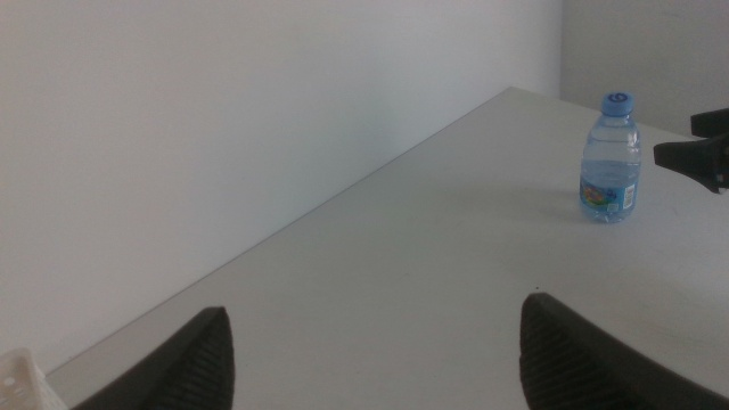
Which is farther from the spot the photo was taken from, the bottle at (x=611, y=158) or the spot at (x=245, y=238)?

spot at (x=245, y=238)

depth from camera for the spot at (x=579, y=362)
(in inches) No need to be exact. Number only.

4

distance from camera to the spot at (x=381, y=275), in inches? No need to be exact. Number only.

26

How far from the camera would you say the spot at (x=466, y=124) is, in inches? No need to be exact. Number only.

35

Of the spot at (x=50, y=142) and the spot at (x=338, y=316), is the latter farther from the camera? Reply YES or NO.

YES

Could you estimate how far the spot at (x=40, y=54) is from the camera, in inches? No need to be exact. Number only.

19

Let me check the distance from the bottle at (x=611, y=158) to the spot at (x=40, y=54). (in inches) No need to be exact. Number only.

24

